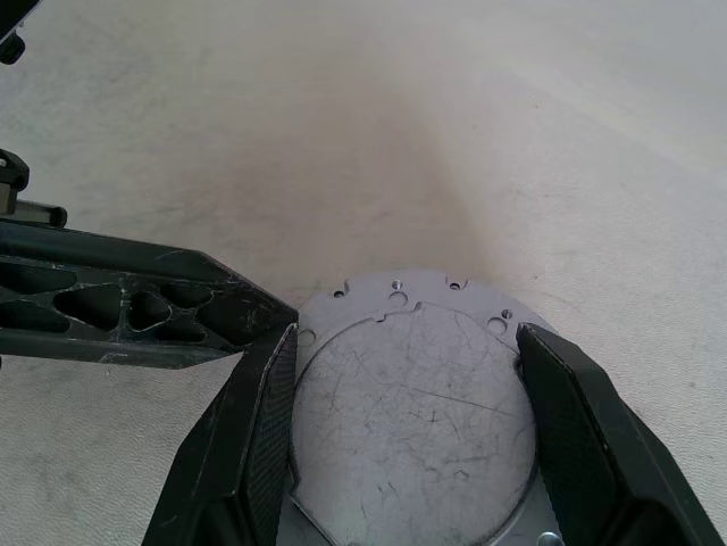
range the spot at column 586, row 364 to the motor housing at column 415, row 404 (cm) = 3.3
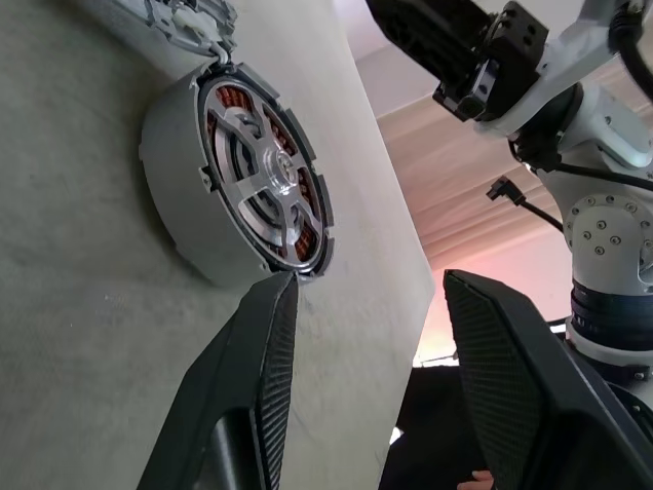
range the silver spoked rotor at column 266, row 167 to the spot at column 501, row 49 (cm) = 13.1
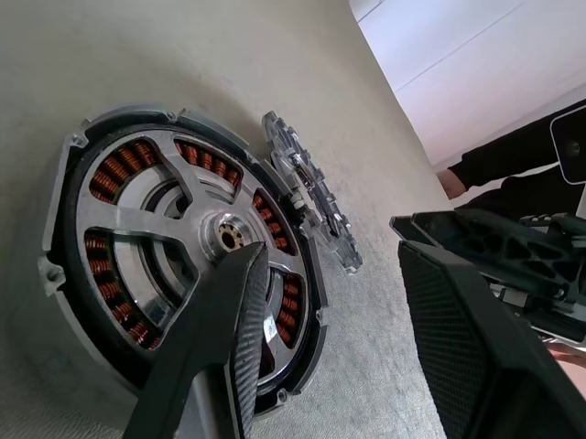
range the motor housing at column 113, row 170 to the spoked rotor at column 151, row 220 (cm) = 1.8
